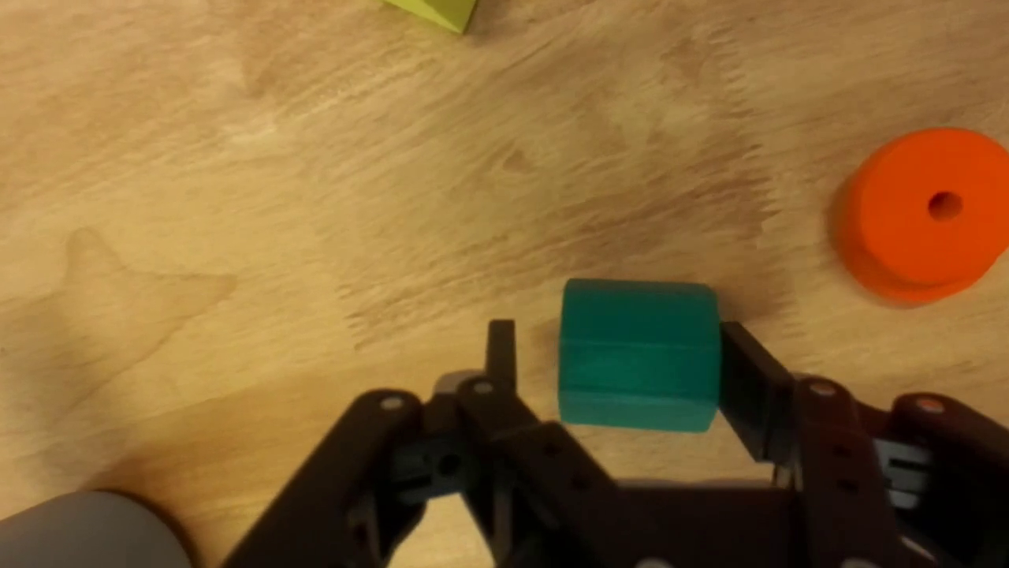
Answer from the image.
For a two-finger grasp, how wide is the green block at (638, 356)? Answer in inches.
Roughly 1.5 in
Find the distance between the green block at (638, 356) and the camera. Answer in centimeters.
Roughly 13.8 cm
